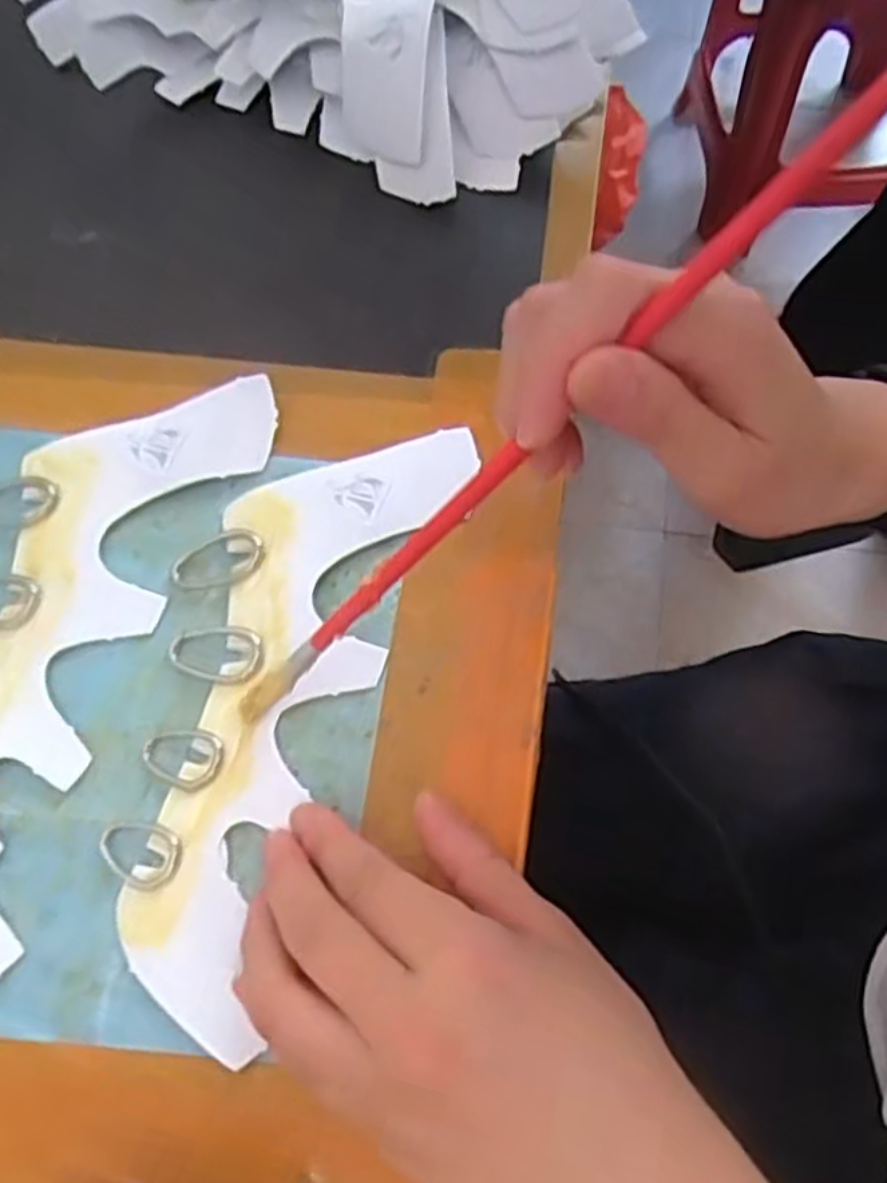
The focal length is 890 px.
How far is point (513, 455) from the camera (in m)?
0.231
